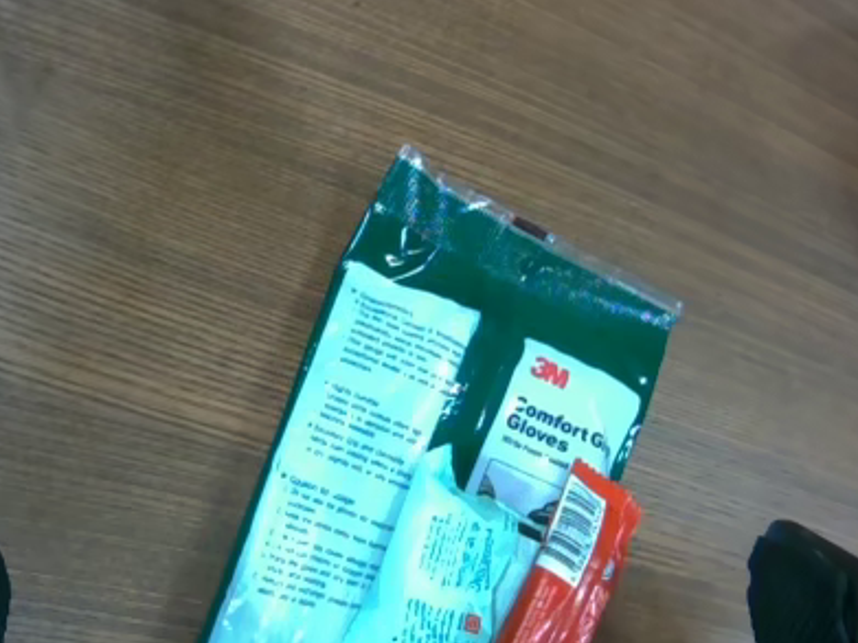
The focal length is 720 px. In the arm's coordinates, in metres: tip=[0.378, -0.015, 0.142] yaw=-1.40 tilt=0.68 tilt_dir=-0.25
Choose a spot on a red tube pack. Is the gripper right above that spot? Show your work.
Red tube pack: at (545, 635)
Where the gripper would land: (231, 481)
Error right in the picture ≈ 0.090 m
Error up in the picture ≈ -0.044 m
Picture right, in the arm's axes = (cos(yaw), sin(yaw)) = (cos(-1.40), sin(-1.40)) = (0.170, -0.985)
Picture up, in the arm's axes = (-sin(yaw), cos(yaw)) = (0.985, 0.170)
Move = error right × picture right + error up × picture up = 0.090 × (0.170, -0.985) + (-0.044) × (0.985, 0.170) = (-0.028, -0.096) m
Target = tip + move = (0.378, -0.015) + (-0.028, -0.096) = (0.350, -0.111) m
Distance to move = √((-0.028)² + (-0.096)²) = 0.100 m
Lined up (within 0.02 m)? 0.100 ≥ 0.02, so no
